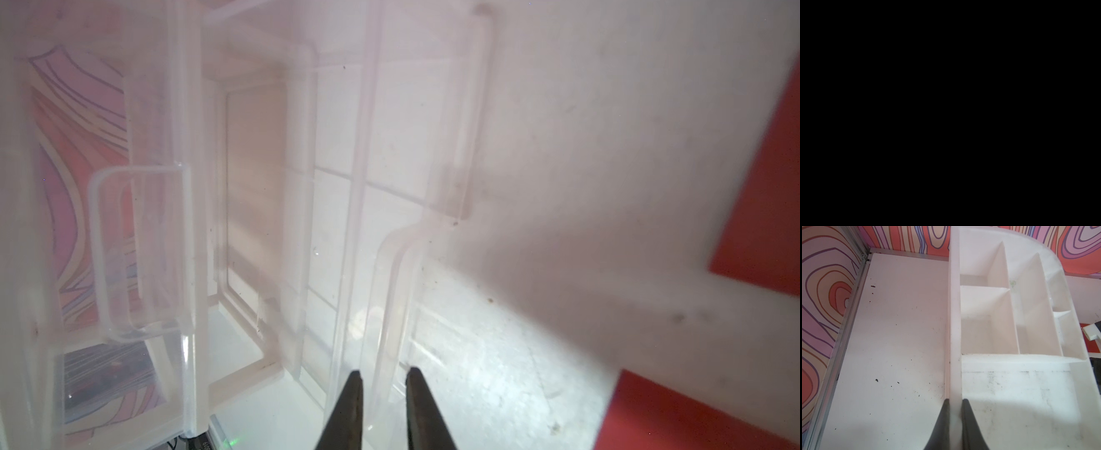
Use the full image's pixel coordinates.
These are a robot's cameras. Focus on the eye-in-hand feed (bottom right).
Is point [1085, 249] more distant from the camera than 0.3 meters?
Yes

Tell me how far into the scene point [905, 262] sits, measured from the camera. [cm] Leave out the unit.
43.6

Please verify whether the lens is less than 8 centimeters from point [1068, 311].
No

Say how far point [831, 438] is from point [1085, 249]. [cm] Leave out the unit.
90.4

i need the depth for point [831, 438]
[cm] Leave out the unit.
29.6

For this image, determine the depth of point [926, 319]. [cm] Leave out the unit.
38.5

